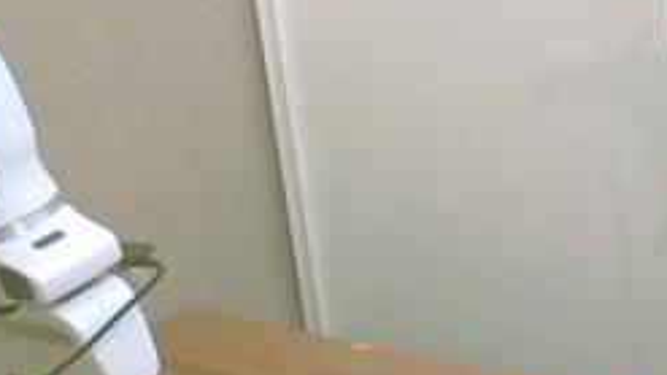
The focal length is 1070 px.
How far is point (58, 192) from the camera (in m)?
0.718
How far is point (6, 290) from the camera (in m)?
0.682
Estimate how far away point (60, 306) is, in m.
0.664
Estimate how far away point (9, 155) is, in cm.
68.2
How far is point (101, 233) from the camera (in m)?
0.687
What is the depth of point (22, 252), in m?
0.673
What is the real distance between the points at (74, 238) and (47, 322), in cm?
6.7
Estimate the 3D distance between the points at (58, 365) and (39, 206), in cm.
11.0
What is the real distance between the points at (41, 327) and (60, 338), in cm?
2.6
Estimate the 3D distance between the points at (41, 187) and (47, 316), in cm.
8.6
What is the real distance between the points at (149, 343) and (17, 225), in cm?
11.4
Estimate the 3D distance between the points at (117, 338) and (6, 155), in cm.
13.7
